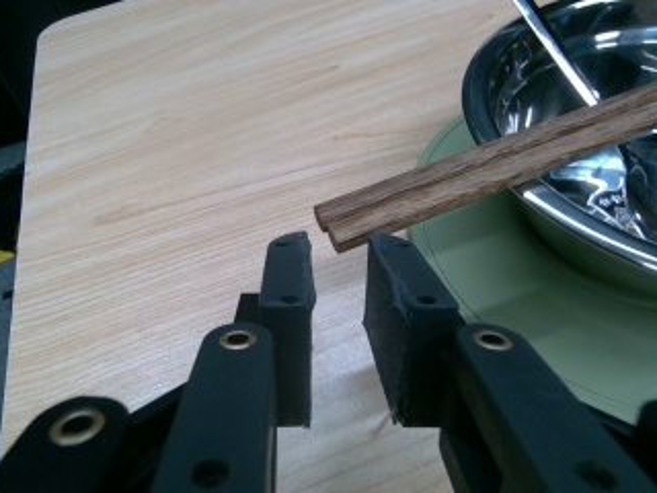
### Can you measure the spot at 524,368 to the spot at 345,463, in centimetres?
about 8.1 cm

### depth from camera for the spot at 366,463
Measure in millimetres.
about 129 mm

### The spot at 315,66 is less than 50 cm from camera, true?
yes

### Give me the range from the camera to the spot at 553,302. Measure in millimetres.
about 149 mm

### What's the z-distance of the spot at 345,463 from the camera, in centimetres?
about 12.9 cm

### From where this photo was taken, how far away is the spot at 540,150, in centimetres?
about 12.2 cm

